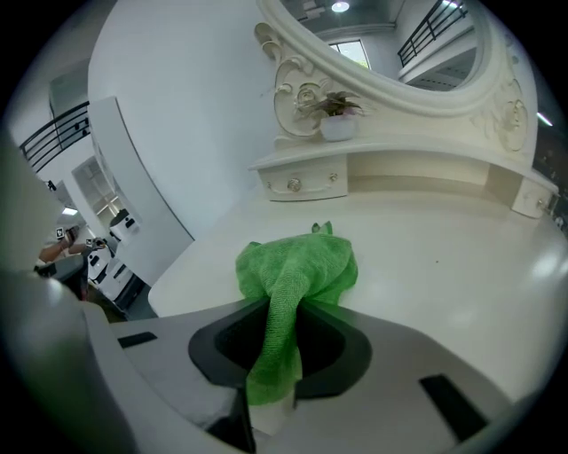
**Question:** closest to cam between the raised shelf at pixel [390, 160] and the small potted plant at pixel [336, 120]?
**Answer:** the small potted plant

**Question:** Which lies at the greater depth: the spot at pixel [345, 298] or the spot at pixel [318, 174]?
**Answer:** the spot at pixel [318, 174]

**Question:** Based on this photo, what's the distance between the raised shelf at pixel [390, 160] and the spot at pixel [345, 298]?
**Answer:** ~30.0 cm

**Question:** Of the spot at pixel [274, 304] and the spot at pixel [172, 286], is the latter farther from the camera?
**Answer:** yes

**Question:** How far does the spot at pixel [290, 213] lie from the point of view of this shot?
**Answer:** ~24.6 cm

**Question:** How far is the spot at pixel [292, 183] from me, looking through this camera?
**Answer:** ~23.1 cm

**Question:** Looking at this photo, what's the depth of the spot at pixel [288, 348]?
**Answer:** ~8.3 cm

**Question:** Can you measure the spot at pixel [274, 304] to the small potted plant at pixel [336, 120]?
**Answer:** ~26.9 cm

